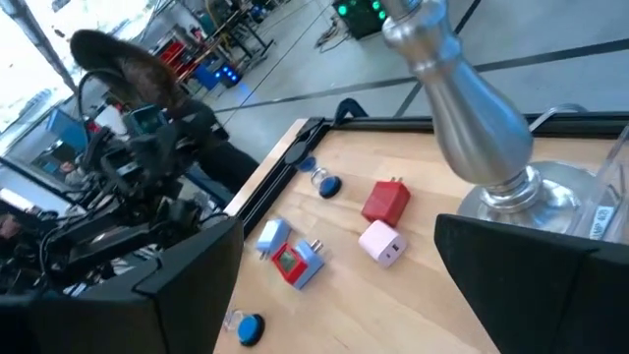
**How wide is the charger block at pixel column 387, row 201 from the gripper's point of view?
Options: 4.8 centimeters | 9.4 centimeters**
4.8 centimeters

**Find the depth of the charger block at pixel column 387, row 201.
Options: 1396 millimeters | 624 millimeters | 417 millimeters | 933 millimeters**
417 millimeters

